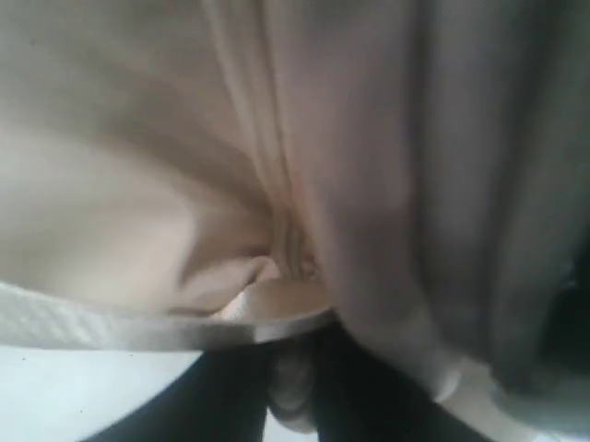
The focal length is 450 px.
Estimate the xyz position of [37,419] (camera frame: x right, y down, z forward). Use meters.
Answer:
(-0.098, 0.083, 0.174)

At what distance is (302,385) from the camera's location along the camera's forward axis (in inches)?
3.76

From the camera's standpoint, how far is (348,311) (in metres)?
0.099

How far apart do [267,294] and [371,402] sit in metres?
0.044

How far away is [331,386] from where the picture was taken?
0.082m

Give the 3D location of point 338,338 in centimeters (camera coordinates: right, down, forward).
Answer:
(0.9, 2.7, 9.1)

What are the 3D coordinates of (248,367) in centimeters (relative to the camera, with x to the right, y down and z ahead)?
(-0.8, 2.9, 7.9)

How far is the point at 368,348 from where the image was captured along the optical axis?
86 mm

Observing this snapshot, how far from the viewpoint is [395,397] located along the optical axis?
0.071 metres

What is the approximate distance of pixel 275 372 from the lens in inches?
3.68

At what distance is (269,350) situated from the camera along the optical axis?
0.093m

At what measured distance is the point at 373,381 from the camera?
76 mm

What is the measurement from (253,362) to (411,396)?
0.089 ft

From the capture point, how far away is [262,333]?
0.091m
